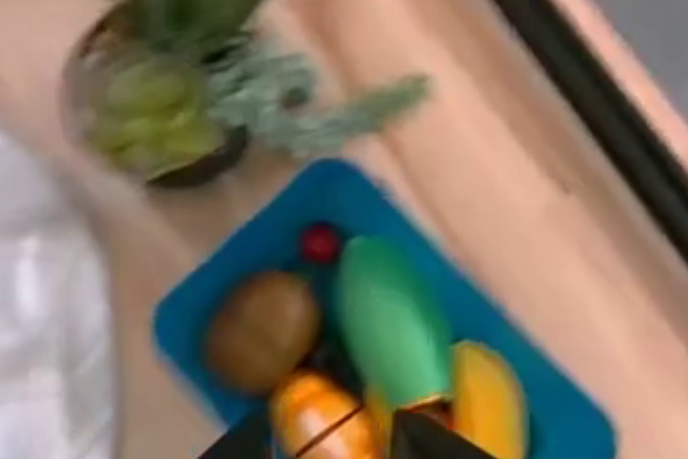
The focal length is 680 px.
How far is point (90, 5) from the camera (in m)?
0.418
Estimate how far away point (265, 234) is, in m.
0.332
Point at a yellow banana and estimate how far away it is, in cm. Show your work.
Pixel: (486, 391)
Endpoints: (453, 404), (524, 404)
Apparent size = 524 - 453 = 71 px
Actual size: about 3.4 cm
Distance from the camera = focal length * actual size / apparent size = 680 * 3.4 / 71 = 32.6 cm
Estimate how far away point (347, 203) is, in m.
0.337
